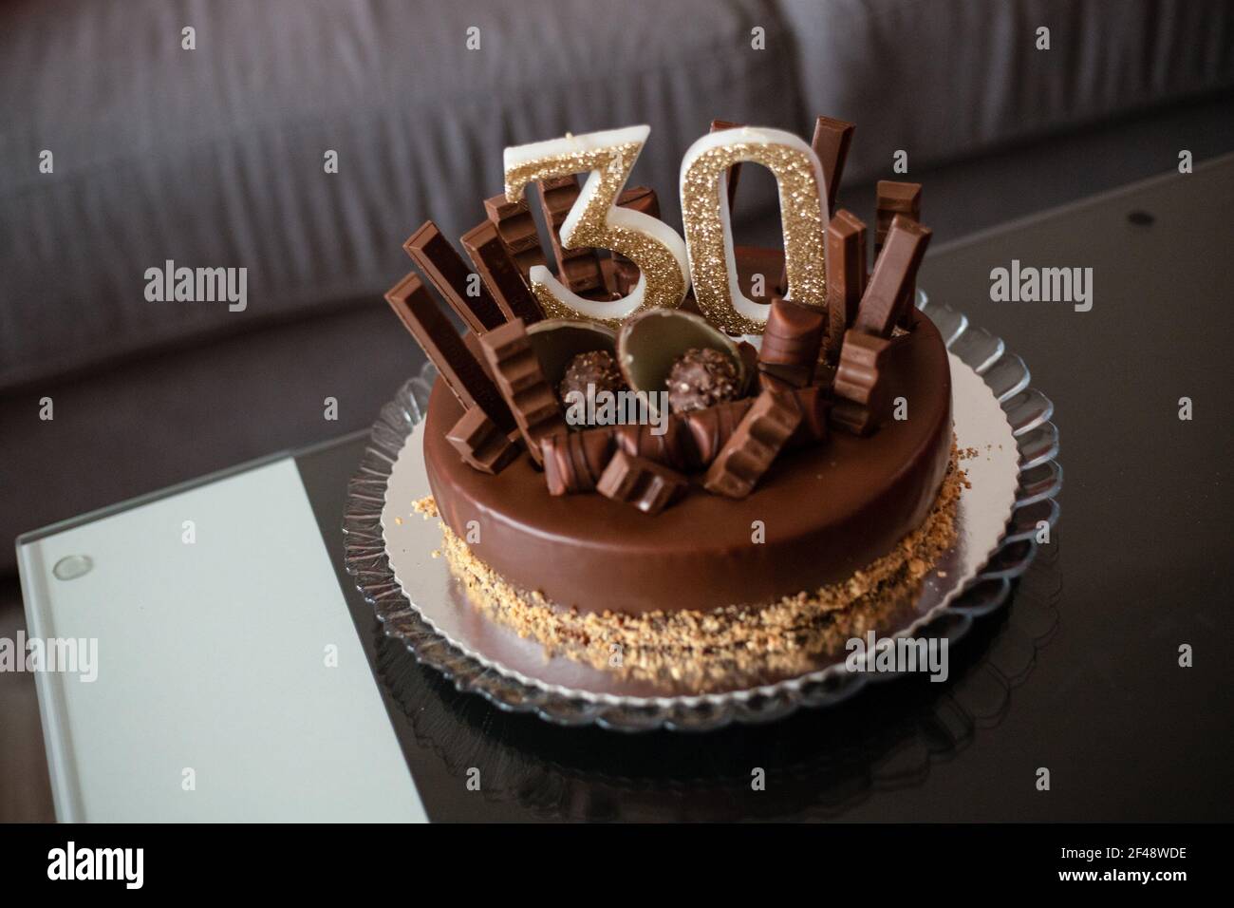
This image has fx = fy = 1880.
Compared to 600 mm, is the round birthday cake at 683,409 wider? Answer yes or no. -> no
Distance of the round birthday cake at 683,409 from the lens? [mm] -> 722 mm
